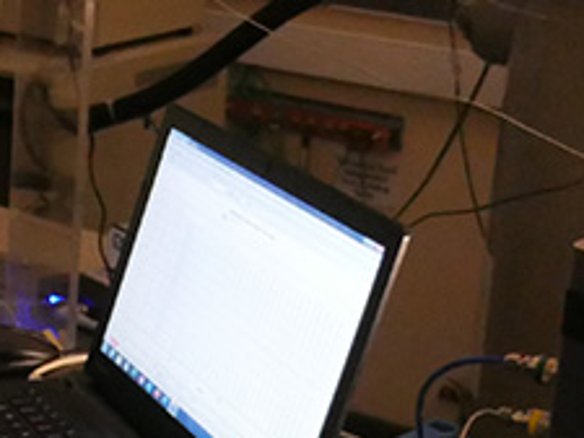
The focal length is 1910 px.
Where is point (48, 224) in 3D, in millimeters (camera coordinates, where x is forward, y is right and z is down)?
(1804, -230, 6)

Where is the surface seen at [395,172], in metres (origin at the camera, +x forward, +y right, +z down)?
(3.14, 0.16, -0.08)

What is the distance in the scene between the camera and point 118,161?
125 inches

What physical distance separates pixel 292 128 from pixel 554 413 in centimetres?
192

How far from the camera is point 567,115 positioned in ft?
6.03

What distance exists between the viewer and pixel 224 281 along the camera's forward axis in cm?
131

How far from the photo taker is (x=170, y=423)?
133 cm

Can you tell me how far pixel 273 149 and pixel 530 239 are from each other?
4.50ft

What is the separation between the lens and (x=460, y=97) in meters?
2.95

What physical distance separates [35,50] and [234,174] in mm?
478

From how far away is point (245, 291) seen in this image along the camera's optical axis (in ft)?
4.19

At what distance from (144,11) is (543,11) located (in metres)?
1.10

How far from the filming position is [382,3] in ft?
10.1

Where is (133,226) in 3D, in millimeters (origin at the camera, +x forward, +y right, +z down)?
(1452, -120, 6)

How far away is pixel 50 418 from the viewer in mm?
1409

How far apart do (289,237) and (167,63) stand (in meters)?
1.73

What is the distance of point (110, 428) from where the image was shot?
1.39 m
